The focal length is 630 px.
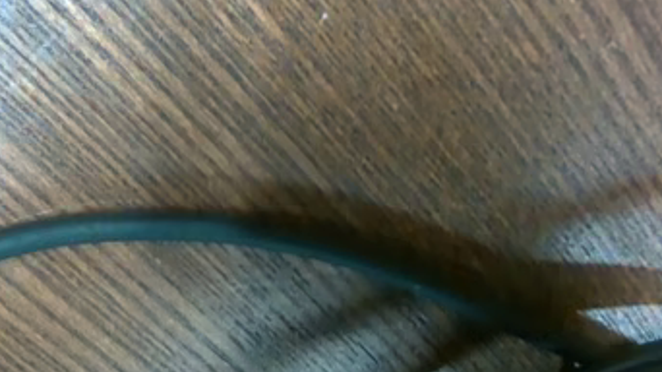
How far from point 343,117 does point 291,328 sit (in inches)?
1.28

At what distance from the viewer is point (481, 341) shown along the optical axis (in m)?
0.10

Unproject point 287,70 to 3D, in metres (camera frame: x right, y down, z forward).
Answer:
(-0.006, -0.014, 0.078)

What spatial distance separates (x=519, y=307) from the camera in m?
0.10

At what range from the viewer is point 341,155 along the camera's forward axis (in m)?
0.08

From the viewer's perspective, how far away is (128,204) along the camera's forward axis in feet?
0.27

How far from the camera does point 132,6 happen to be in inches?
2.85

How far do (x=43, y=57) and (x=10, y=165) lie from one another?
16 millimetres

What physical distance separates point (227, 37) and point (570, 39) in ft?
0.14

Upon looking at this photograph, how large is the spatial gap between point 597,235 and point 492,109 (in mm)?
25

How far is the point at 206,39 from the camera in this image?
7.5cm

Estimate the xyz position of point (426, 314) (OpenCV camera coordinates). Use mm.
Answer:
(14, 19, 94)

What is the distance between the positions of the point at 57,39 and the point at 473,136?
0.05 meters

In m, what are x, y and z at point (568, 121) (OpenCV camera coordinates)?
(0.030, -0.008, 0.085)

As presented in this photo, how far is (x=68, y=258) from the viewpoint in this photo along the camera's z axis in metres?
0.08

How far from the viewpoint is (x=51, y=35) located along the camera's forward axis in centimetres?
7.2

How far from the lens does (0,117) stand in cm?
7.5

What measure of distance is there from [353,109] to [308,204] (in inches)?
0.56
